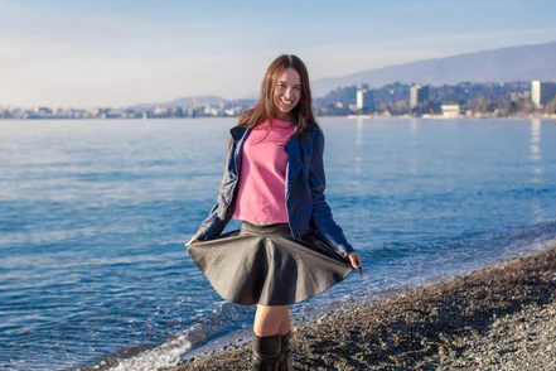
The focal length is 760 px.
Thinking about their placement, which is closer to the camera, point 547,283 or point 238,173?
point 238,173

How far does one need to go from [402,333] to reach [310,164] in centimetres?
399

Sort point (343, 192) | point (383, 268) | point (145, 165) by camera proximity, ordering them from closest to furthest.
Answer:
point (383, 268) → point (343, 192) → point (145, 165)

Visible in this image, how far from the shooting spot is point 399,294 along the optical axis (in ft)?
41.9

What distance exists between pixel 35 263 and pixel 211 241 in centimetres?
1334

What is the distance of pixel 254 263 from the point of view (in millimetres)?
5152

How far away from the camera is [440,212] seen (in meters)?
27.5

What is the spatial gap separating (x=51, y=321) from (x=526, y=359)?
746cm

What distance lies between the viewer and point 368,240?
2065cm

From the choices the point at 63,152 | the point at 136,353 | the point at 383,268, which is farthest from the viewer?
the point at 63,152

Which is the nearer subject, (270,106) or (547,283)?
(270,106)

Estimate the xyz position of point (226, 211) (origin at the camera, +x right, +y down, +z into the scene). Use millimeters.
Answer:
(-362, 182, 5310)

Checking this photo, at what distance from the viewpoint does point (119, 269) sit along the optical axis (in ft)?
54.3

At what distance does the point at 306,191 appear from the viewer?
5081 millimetres

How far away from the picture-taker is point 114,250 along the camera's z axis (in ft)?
63.5

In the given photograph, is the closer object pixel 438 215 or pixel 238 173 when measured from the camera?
pixel 238 173

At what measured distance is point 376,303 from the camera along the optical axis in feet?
39.1

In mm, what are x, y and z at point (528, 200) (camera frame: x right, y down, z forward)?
(10738, 620, 32271)

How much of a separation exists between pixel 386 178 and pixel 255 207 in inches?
1545

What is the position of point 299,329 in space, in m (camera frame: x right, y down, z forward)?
(0.27, 1.80, 9.41)

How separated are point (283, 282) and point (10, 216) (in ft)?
79.0

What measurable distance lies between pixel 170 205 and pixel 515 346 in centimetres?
2399

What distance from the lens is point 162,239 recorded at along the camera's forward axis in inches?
844
